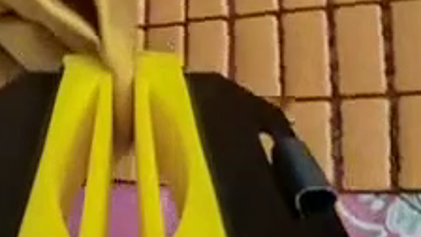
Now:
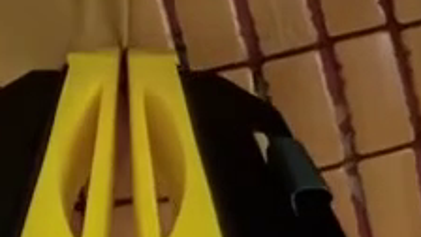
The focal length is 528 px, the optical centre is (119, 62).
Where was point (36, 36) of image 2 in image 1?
out of view
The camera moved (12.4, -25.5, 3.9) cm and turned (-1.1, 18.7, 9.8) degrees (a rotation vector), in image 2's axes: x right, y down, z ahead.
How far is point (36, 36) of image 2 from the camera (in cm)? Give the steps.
Match in image 1: out of view, so can't triangulate
Estimated depth ~ 21.1 cm
